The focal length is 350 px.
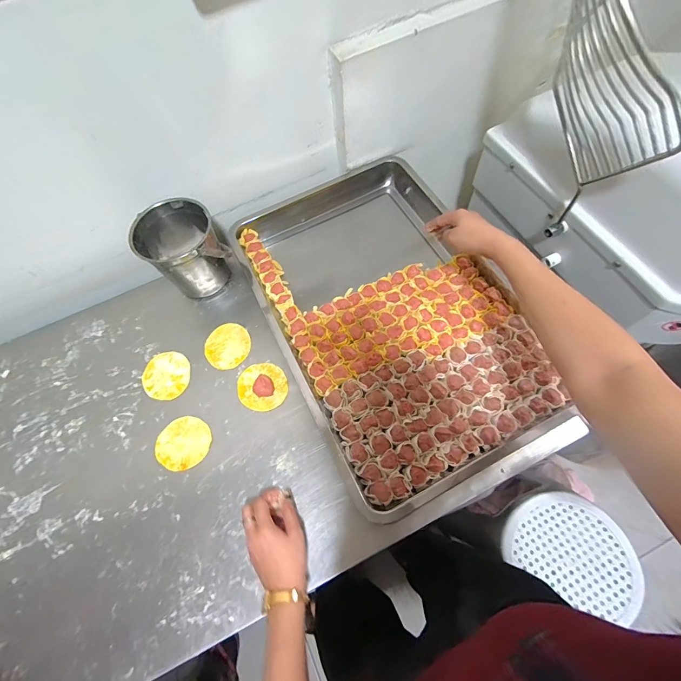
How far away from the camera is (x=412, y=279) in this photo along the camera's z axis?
61.6cm

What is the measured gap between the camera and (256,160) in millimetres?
652

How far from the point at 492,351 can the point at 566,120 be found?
0.358 metres

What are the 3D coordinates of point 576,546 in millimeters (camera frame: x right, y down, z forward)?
(505, 441, 744)

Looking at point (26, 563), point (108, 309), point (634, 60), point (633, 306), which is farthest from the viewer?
point (108, 309)

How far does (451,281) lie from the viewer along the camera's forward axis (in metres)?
0.608

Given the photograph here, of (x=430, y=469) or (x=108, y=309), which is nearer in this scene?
(x=430, y=469)

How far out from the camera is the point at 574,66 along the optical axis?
0.463 m

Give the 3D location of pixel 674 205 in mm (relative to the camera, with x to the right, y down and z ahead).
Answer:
(473, -191, 492)

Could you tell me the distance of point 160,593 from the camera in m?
0.473

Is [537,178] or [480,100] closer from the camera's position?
[537,178]

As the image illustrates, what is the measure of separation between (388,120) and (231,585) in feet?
2.682

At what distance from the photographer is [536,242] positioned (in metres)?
0.699

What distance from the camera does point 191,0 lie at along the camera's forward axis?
433 millimetres

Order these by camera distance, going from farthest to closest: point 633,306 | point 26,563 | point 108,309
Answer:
point 108,309
point 633,306
point 26,563

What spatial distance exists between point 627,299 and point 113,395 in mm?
885

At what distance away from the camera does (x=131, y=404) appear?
23.12 inches

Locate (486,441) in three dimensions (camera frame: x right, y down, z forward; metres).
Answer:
(0.208, 0.143, 0.494)

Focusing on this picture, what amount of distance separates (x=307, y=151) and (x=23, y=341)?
0.652 m

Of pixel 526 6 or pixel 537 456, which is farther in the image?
pixel 526 6

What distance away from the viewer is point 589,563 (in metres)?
0.726

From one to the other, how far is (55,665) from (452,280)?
2.585 ft

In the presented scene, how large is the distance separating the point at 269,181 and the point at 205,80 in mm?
194
